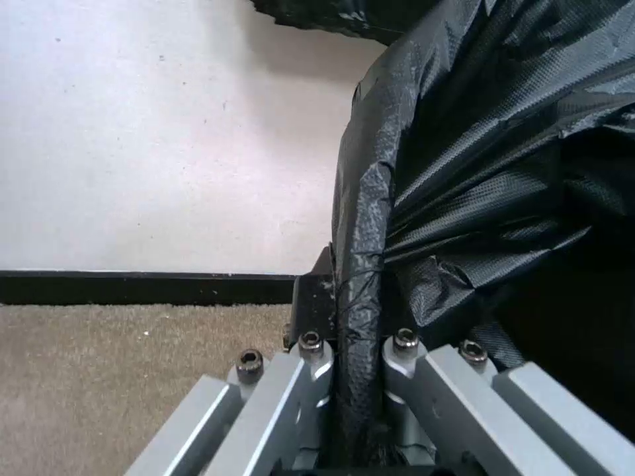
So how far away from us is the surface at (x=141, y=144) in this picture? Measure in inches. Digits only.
17.5
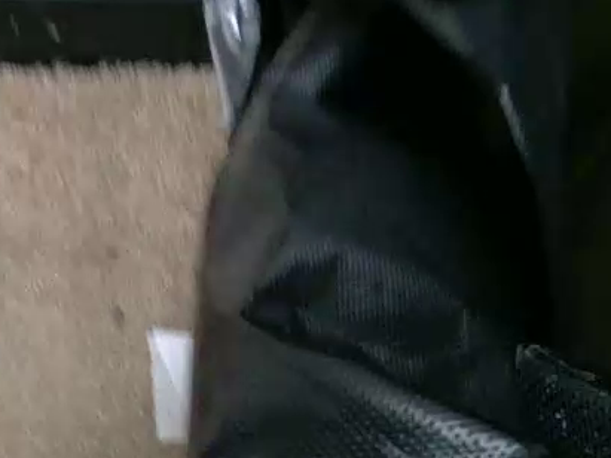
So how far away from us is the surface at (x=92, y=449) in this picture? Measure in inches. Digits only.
15.1
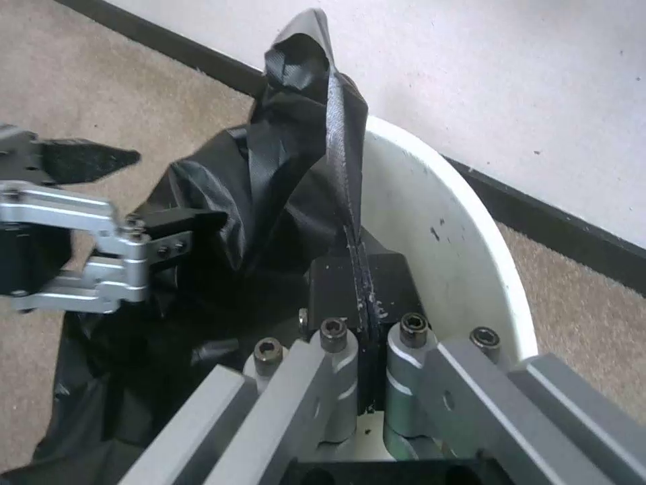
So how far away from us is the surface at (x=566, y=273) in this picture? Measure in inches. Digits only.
19.1
